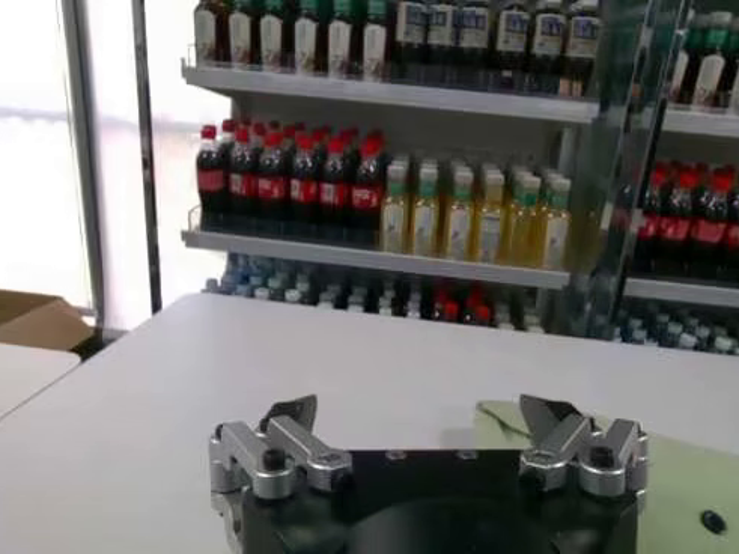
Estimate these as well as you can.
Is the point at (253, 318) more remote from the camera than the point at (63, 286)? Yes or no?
no
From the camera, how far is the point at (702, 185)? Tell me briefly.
I'd estimate 1068 millimetres.
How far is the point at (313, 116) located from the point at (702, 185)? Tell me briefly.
Looks like 983 millimetres.
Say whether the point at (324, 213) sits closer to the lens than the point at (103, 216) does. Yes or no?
yes
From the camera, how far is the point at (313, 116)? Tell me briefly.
Somewhere near 1397 millimetres.
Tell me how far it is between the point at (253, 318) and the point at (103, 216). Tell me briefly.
About 1641 millimetres.
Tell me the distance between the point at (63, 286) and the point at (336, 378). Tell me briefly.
It's about 2038 millimetres.
